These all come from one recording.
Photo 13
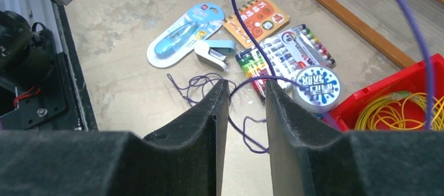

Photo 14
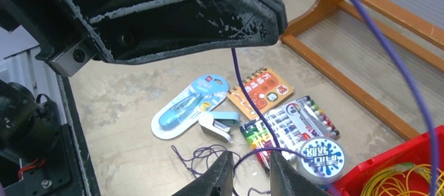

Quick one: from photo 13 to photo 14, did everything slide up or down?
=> Down
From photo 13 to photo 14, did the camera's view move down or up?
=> Up
